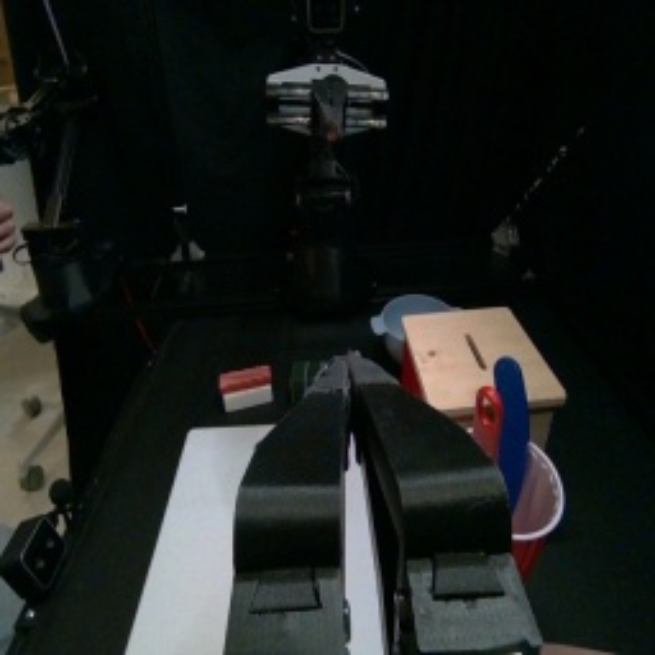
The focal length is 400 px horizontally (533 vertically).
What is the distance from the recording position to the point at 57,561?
1.365 feet

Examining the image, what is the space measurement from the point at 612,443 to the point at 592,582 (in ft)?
0.638

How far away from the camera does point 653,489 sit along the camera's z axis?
1.558 feet

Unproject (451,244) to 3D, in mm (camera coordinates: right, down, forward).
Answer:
(307, -155, 989)

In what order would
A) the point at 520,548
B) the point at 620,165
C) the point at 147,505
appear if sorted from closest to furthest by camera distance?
the point at 520,548, the point at 147,505, the point at 620,165

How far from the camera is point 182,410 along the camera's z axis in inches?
23.97

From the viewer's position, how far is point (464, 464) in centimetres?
7.7

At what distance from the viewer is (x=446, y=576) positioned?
0.228 feet

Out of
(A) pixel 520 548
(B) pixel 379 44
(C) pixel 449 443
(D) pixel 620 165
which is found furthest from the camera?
(B) pixel 379 44

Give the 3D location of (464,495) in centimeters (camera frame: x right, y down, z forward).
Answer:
(2.5, 2.3, 7.2)

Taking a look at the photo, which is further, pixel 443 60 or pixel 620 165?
pixel 443 60

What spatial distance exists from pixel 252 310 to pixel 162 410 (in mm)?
273

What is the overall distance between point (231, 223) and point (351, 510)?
63.8 cm

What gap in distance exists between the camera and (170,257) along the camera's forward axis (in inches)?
37.91

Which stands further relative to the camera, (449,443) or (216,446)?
(216,446)

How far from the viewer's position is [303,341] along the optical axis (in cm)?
73.8

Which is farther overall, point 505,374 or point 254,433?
point 254,433

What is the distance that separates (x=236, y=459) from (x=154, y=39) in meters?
0.662

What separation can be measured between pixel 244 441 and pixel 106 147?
2.040ft

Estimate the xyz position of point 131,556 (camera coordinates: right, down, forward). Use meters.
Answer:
(-0.211, 0.185, 0.431)

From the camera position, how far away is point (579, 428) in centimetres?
55.3

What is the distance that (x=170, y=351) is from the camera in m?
0.736

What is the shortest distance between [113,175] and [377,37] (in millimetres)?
614
